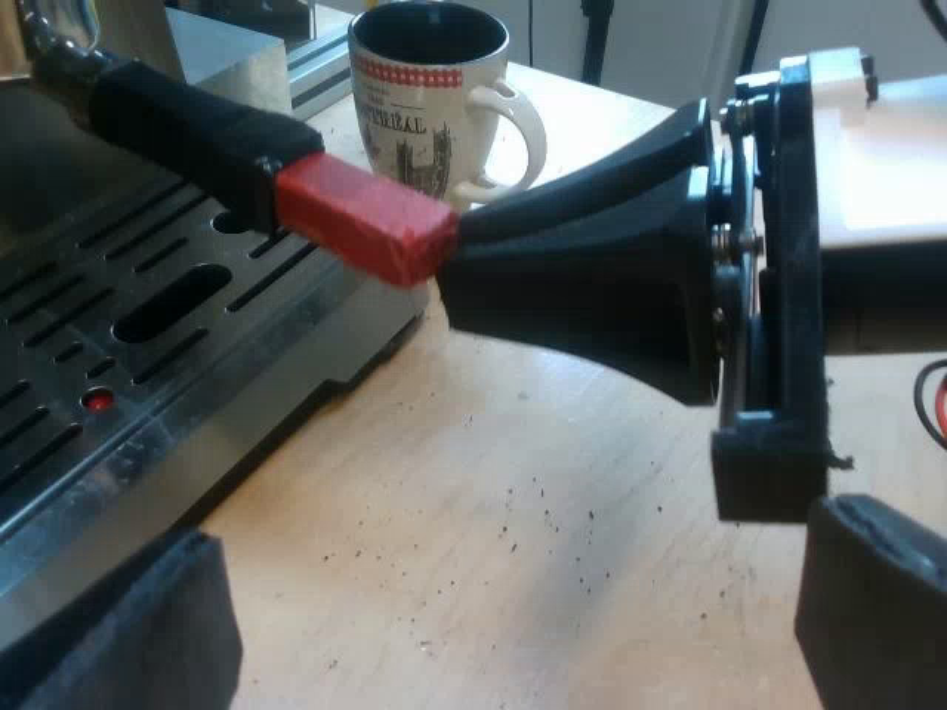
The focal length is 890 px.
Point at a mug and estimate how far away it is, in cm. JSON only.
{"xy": [432, 92], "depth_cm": 43.0}
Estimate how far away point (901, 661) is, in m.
0.093
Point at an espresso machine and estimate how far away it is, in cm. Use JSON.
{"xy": [172, 336], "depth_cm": 33.4}
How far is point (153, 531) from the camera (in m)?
0.320
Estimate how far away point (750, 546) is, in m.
0.349
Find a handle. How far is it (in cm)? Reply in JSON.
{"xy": [222, 144], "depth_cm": 25.9}
